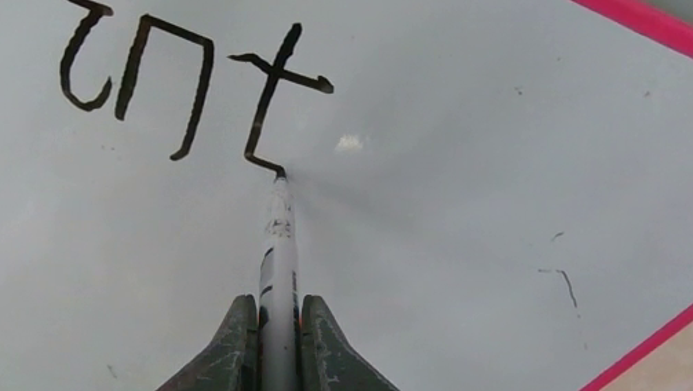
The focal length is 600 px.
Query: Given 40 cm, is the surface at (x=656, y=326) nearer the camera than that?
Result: yes
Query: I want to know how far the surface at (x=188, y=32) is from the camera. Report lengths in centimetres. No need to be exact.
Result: 16 cm
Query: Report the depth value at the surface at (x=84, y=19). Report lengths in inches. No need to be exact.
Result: 6 in
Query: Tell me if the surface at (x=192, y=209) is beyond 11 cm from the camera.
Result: yes
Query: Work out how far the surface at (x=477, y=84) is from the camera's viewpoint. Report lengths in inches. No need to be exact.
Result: 6 in
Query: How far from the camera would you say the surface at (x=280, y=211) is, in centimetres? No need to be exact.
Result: 17 cm
